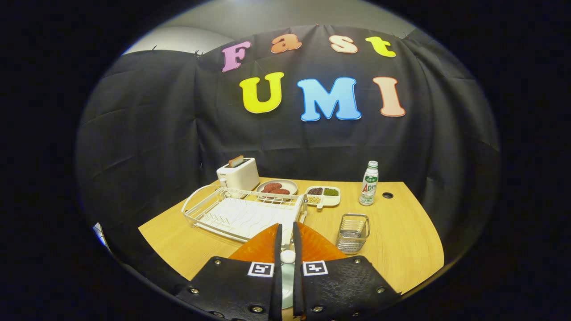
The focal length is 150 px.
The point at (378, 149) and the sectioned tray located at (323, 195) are 466 millimetres apart.
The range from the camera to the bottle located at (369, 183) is 480 millimetres.
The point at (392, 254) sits 243 millimetres from the camera.
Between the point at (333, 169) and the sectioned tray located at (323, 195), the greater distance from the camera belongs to the point at (333, 169).
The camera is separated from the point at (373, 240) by 326 millimetres.
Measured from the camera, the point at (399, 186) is 632 millimetres away.
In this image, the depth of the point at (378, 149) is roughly 732 millimetres.
